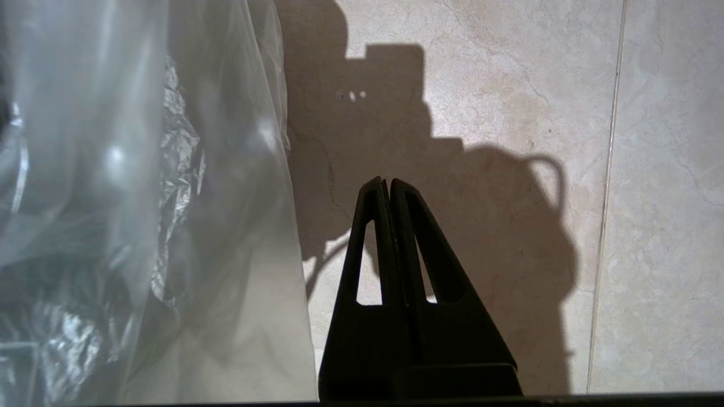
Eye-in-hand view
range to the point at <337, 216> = 33 centimeters
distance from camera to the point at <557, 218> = 32 centimeters
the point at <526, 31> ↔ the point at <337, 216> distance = 21 centimeters
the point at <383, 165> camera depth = 32 centimeters
